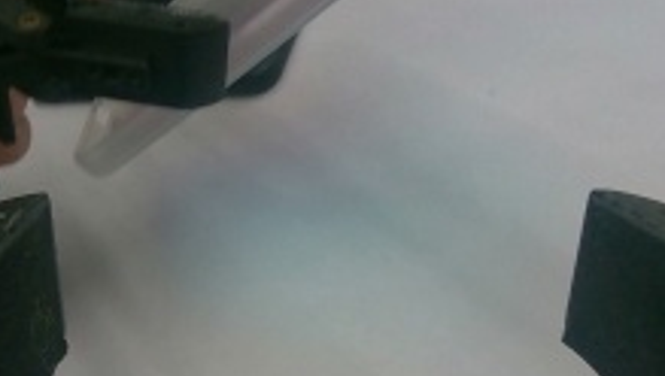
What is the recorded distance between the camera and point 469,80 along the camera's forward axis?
275 mm

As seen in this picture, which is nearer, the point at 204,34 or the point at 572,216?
the point at 204,34

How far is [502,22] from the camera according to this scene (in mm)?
288

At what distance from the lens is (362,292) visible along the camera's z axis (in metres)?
0.233

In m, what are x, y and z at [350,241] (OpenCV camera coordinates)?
(0.006, 0.020, 0.248)

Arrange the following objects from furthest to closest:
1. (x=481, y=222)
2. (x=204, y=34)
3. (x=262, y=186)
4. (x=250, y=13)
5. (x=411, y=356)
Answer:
(x=262, y=186) → (x=481, y=222) → (x=411, y=356) → (x=250, y=13) → (x=204, y=34)

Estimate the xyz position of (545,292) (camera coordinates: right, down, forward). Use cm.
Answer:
(6.6, 3.3, 21.3)

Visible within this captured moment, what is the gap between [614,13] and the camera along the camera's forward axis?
10.64 inches

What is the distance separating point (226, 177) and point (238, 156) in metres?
0.012

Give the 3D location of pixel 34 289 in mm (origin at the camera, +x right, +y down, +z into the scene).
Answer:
(-40, 14, 85)

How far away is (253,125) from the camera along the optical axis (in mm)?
302

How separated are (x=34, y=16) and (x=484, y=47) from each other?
0.601ft

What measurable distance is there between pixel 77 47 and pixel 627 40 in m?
0.199

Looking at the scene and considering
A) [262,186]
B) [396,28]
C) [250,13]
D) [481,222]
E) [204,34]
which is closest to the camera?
[204,34]

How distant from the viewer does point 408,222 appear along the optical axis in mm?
244

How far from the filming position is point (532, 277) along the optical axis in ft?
0.710

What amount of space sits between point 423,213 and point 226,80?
100mm

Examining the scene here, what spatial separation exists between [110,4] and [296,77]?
15.3 cm

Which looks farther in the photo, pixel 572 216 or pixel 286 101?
pixel 286 101

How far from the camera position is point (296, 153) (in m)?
0.284

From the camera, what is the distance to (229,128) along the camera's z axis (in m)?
0.307

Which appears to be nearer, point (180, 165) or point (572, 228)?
point (572, 228)

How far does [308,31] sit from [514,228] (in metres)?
0.154
